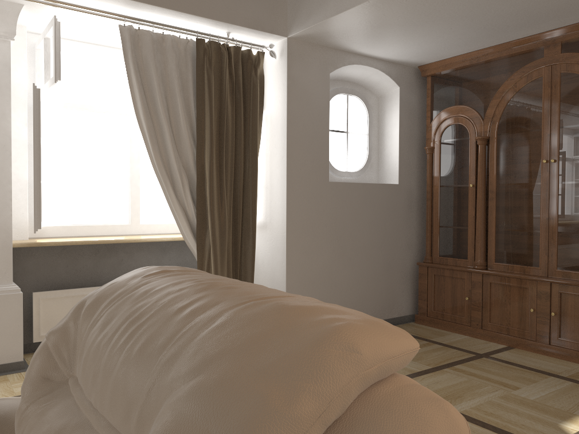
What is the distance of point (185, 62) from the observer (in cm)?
350

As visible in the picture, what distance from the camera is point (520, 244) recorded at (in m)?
3.82

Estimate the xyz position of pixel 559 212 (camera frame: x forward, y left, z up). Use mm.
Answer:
(3581, -1902, 30)

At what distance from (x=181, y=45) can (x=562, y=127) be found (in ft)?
8.87

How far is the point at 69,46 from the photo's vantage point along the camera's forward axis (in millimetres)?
3830

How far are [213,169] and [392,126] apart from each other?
6.11ft

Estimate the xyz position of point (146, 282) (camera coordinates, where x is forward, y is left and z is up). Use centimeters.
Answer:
(121, 34, -16)

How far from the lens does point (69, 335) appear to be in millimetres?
1218

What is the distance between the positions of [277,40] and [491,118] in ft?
5.82

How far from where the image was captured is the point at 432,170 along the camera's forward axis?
176 inches

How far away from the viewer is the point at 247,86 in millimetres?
3713

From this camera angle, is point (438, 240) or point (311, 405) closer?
point (311, 405)

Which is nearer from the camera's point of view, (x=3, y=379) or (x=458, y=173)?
(x=3, y=379)

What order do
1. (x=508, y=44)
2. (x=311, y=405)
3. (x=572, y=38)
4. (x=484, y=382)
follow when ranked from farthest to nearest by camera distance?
(x=508, y=44)
(x=572, y=38)
(x=484, y=382)
(x=311, y=405)

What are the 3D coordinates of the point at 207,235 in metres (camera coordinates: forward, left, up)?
(3.53, 0.57, -0.13)

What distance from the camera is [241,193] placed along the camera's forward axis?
3692mm

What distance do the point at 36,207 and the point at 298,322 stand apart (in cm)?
281

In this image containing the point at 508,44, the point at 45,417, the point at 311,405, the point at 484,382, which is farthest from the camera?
the point at 508,44

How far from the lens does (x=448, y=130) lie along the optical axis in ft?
14.2

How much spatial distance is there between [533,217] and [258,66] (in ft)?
7.57

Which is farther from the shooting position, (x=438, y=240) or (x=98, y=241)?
(x=438, y=240)

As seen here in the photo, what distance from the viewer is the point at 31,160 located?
12.2 ft

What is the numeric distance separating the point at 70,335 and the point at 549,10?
132 inches
